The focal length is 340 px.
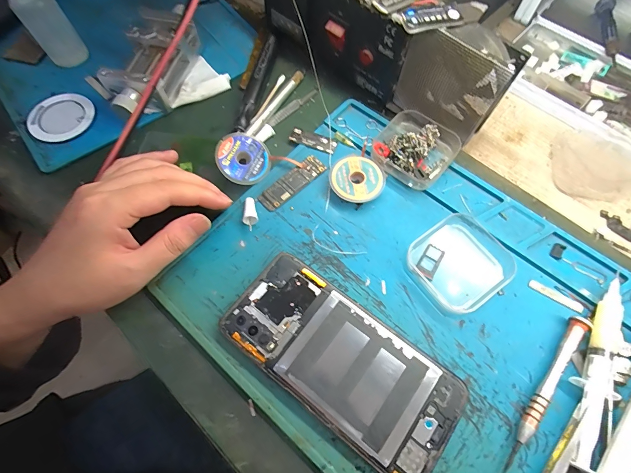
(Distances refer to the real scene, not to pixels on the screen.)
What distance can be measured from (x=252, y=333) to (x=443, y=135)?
0.23 meters

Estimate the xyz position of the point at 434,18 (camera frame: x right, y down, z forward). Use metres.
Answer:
(0.084, -0.154, 0.239)

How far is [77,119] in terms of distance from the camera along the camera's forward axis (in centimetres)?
31.4

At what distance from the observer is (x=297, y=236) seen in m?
0.27

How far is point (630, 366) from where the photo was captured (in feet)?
0.75

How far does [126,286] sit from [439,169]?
0.26m

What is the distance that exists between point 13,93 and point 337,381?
1.294 ft

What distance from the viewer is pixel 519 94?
32.2 cm

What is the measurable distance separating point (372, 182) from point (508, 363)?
0.16m

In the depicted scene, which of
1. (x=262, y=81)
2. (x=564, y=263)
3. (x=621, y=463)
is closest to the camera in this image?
(x=621, y=463)

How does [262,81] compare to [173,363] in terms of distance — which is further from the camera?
[262,81]

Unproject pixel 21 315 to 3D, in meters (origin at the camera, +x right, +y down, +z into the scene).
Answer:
(-0.188, 0.050, 0.216)

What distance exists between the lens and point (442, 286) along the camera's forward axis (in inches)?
9.96

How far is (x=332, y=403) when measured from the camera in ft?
0.71

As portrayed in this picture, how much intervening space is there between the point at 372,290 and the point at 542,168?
0.644 feet

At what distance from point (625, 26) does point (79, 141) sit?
57.4 centimetres

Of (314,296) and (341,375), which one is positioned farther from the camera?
(314,296)

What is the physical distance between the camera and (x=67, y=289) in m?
0.21

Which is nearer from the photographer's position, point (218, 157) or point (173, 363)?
point (173, 363)

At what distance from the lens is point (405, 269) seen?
0.26 metres

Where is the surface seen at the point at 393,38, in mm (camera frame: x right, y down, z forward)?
(60, -152, 259)

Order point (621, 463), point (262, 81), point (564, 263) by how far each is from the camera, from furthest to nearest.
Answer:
point (262, 81)
point (564, 263)
point (621, 463)

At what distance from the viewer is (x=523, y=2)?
14.09 inches
